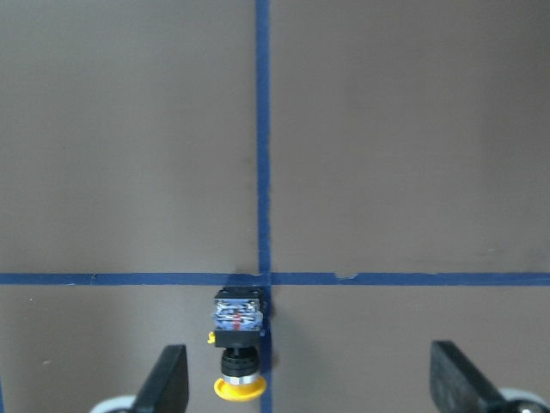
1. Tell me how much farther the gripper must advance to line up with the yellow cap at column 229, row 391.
Looks like 0.160 m.
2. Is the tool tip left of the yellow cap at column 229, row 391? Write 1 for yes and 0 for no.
0
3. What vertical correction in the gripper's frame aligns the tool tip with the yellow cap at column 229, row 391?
It's 0.112 m down.
